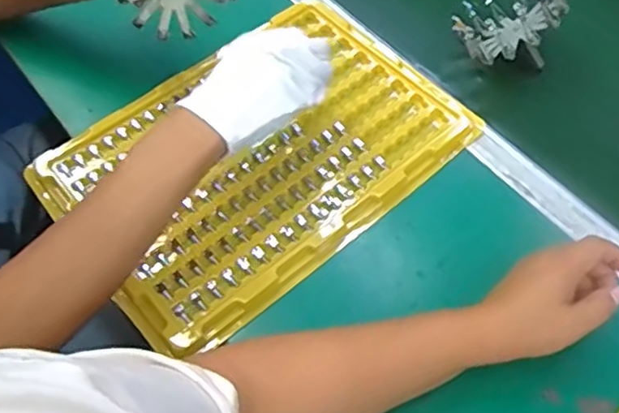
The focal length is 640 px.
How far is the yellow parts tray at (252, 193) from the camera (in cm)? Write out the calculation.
Endpoints: (114, 301), (420, 73)
Physical span ≈ 37.1 cm
Span in pixels = √((420 − 114)² + (301 − 73)²) = 382 px
Distance from the camera = focal length × physical span ÷ span in pixels = 640 × 37.1 ÷ 382 = 62.2 cm
